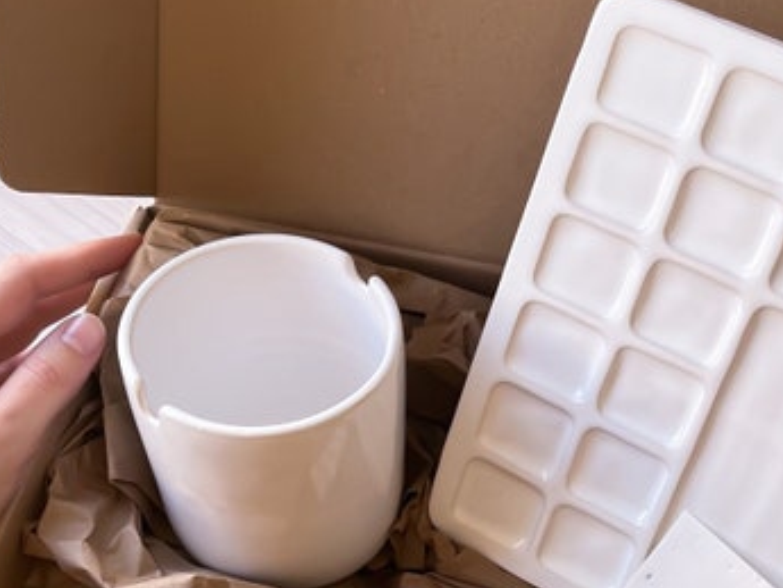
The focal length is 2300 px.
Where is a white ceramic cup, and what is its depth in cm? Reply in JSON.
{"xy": [268, 407], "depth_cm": 81.7}
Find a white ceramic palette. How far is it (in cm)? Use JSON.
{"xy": [750, 316], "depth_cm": 75.4}
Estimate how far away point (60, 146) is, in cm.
82.8
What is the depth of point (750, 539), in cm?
77.1
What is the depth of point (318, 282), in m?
0.796
